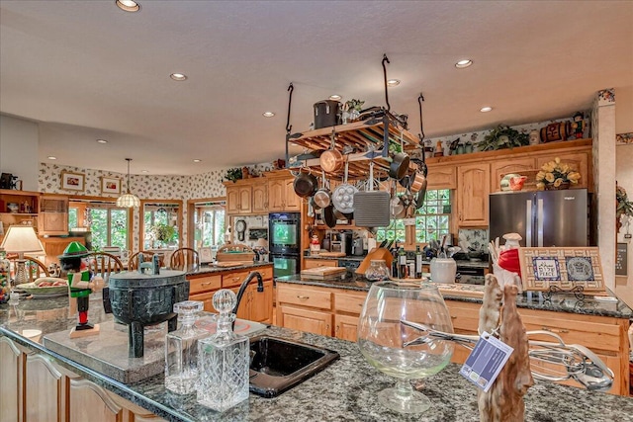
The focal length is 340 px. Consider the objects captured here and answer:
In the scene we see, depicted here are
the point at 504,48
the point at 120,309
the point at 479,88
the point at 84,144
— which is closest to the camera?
the point at 120,309

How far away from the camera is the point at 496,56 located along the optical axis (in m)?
2.46

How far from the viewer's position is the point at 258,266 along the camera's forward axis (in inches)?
163

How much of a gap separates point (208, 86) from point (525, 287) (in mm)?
2898

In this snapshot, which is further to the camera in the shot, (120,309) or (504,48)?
(504,48)

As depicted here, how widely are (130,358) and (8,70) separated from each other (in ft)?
9.39

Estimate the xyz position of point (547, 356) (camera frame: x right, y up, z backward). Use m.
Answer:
(0.42, -0.27, -0.62)

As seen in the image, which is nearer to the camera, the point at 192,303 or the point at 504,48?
the point at 192,303

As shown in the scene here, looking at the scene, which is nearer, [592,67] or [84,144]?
[592,67]

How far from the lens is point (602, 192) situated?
10.4ft

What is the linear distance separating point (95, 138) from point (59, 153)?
1.59 metres

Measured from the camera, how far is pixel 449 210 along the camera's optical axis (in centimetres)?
471

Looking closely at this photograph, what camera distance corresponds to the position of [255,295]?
4031 mm

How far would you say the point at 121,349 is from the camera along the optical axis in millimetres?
1207

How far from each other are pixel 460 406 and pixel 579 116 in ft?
13.1

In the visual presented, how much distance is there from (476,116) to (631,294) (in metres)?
3.23

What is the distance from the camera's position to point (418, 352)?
0.95 metres

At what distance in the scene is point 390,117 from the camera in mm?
2131

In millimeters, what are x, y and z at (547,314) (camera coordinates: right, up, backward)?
(1371, -617, -2014)

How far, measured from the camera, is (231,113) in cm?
371

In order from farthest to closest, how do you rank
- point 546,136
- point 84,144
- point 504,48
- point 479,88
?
point 84,144, point 546,136, point 479,88, point 504,48

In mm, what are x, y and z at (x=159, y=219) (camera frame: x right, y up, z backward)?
(-3850, -219, -8328)

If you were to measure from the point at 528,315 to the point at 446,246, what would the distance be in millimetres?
2459
